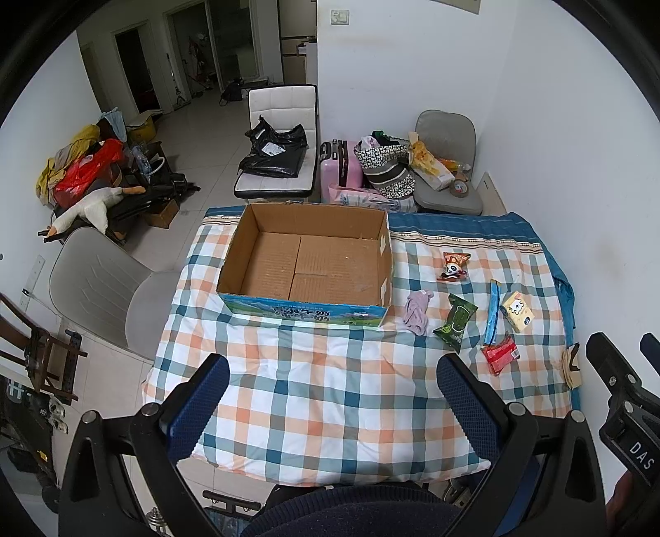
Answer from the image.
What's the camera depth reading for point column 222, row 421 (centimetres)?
41.3 centimetres

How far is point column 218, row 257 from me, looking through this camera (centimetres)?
61.2 centimetres

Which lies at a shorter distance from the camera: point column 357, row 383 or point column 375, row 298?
point column 357, row 383

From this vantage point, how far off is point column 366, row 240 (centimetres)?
64.9 centimetres

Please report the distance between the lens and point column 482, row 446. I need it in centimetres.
6.5 centimetres

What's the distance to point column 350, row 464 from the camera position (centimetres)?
38.7 centimetres

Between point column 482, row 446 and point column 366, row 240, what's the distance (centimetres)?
60.8 centimetres

